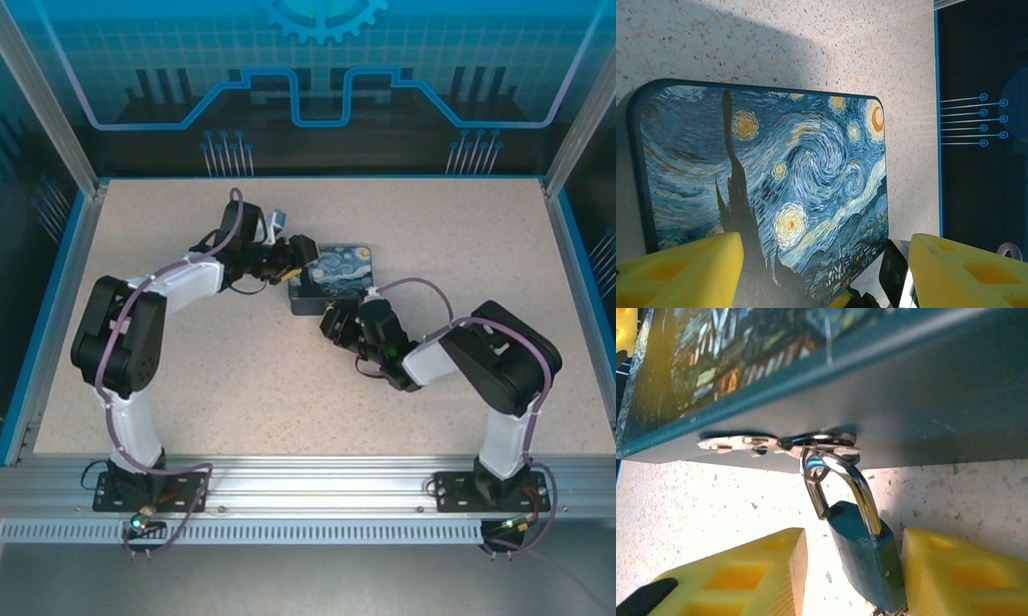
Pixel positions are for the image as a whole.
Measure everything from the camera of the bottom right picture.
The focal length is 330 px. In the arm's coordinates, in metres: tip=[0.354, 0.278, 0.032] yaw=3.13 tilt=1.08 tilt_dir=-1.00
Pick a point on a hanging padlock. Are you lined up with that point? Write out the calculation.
Hanging padlock: at (861, 548)
Going straight down, the gripper lands at: (855, 544)
Error right in the picture ≈ 0.006 m
Error up in the picture ≈ -0.001 m
Picture right, in the arm's axes = (cos(yaw), sin(yaw)) = (cos(3.13), sin(3.13)) = (-1.000, 0.012)
Picture up, in the arm's axes = (-sin(yaw), cos(yaw)) = (-0.012, -1.000)
Move = error right * picture right + error up * picture up = 0.006 * (-1.000, 0.012) + (-0.001) * (-0.012, -1.000) = (-0.006, 0.001) m
New position = tip + move = (0.354, 0.278) + (-0.006, 0.001) = (0.348, 0.279) m
Distance to move = sqrt((-0.006)^2 + 0.001^2) = 0.006 m
Lined up (within 0.02 m)? 0.006 < 0.02, so yes
